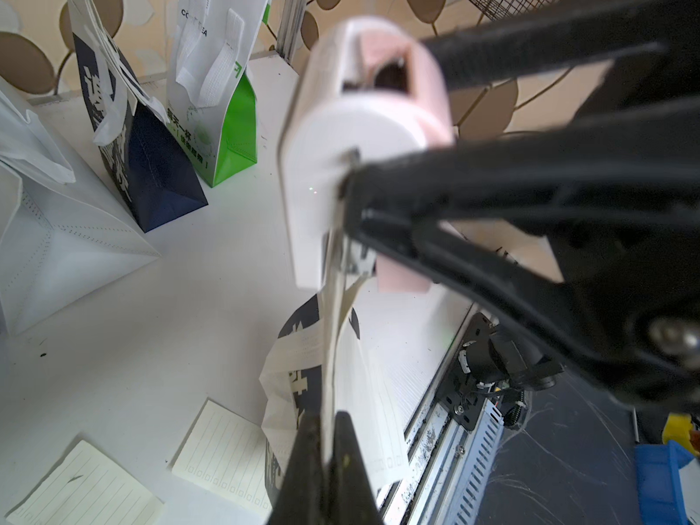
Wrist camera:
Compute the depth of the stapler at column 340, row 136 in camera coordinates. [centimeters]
Roughly 5.6 centimeters.

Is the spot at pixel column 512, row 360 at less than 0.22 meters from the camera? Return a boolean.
false

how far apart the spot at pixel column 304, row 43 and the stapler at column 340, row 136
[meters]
I get 0.852 meters.

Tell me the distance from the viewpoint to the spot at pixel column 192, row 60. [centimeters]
Close to 36.4 centimeters.

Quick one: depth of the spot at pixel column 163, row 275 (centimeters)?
Roughly 36.8 centimeters from the viewpoint.

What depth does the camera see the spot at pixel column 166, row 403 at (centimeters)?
Roughly 31.1 centimeters from the viewpoint.

